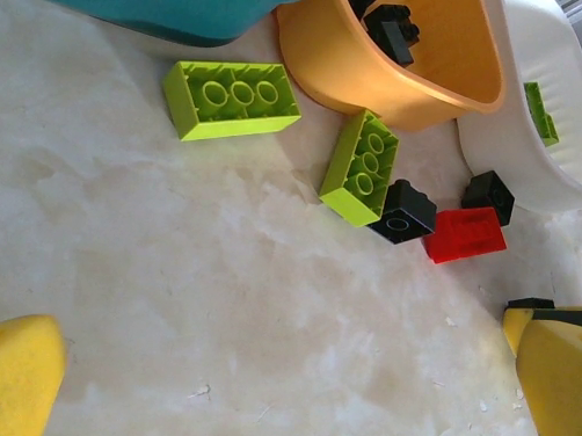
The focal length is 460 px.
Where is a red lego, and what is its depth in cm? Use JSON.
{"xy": [468, 232], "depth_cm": 30.3}
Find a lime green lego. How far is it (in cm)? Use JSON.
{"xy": [216, 99], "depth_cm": 21.9}
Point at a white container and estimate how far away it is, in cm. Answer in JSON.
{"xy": [530, 50], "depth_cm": 50.2}
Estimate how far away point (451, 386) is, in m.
0.28
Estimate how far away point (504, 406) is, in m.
0.30
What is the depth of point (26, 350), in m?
0.08
